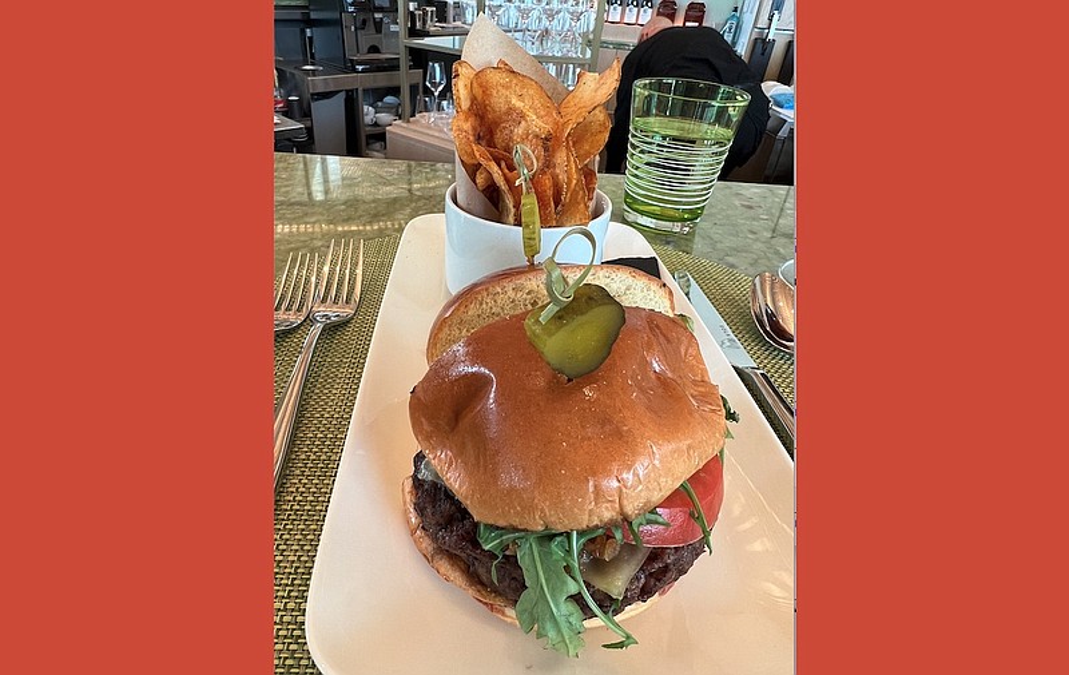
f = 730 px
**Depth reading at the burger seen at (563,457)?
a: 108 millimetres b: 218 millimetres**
b

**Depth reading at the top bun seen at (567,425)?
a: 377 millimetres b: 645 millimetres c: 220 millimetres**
c

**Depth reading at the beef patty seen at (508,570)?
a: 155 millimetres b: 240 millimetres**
b

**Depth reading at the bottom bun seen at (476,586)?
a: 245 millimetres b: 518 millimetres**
a

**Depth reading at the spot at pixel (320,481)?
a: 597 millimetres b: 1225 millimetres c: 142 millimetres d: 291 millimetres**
d

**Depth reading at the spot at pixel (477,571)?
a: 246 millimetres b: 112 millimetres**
a

